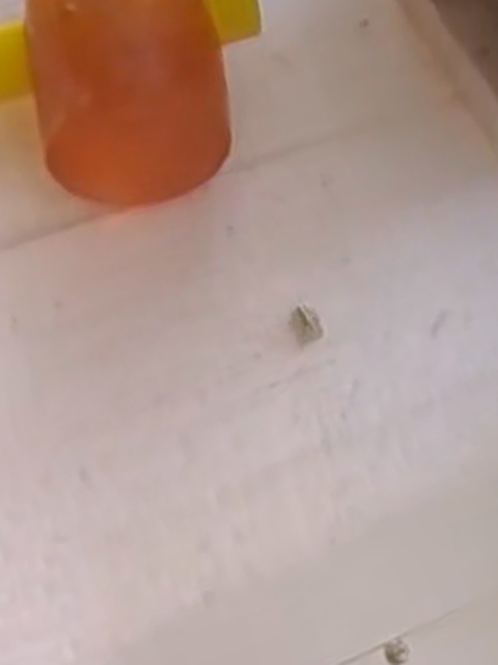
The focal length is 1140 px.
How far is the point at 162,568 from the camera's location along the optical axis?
13.82 inches

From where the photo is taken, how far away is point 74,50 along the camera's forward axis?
36.9cm

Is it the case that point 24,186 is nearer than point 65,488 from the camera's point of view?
No

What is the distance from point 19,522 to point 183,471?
5.1 cm

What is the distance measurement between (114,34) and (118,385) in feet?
0.378

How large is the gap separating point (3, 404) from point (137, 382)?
1.69 inches

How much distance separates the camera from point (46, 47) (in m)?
0.377

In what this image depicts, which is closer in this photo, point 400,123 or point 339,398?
point 339,398

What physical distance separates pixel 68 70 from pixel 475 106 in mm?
153

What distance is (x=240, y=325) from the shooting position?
388 millimetres

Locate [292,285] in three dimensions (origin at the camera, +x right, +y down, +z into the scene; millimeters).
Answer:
(15, -17, 399)

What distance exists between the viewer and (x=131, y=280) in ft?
1.313

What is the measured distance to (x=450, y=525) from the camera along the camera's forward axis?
344mm

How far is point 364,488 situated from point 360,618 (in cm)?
4.5

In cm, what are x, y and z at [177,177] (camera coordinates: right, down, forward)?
(-2.5, -5.4, 39.4)

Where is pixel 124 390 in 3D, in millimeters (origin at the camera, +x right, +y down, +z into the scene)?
(-40, 18, 383)

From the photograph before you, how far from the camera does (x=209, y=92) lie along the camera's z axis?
380 millimetres

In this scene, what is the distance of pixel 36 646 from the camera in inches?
13.38

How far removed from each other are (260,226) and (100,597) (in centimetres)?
13.9

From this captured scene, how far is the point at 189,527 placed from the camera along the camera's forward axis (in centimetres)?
35.8

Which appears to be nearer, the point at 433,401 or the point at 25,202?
the point at 433,401
